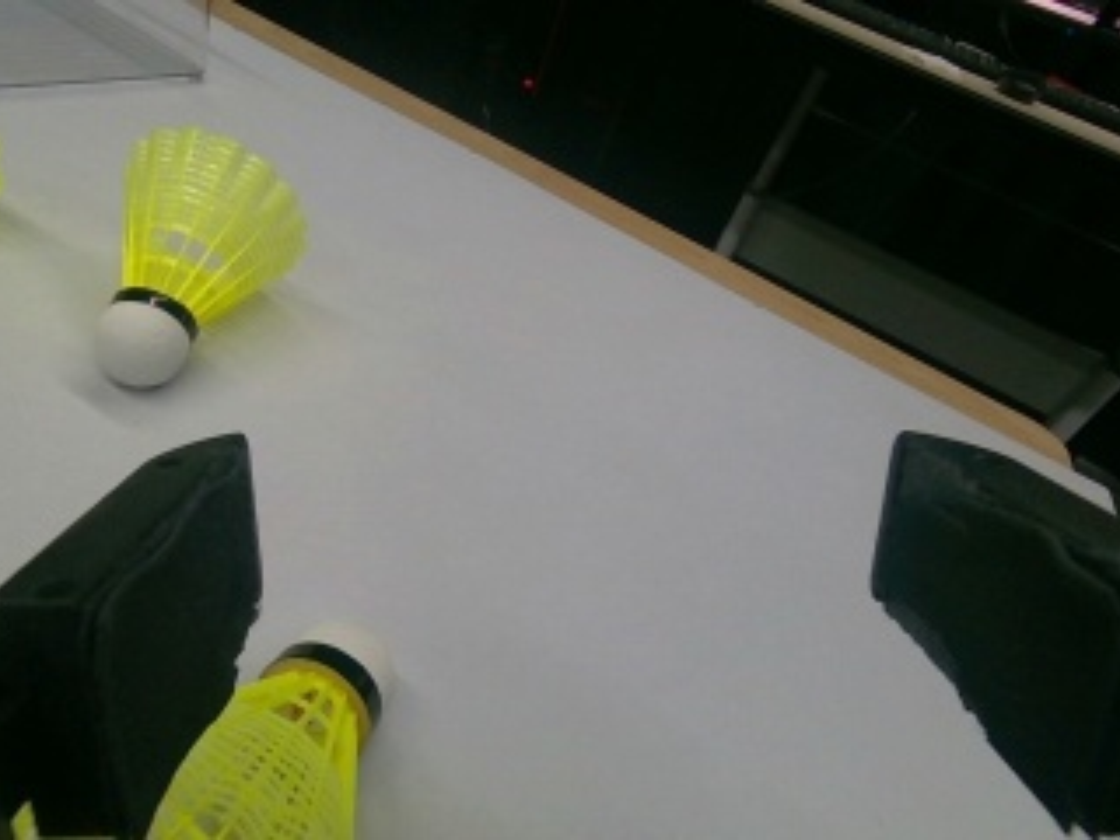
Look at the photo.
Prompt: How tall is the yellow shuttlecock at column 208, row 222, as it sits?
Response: Its top is 5.7 centimetres up.

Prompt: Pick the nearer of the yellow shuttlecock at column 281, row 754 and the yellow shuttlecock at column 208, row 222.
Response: Going with the yellow shuttlecock at column 281, row 754.

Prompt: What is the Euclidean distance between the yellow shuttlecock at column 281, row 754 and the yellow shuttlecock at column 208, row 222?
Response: It comes to 17.7 centimetres.

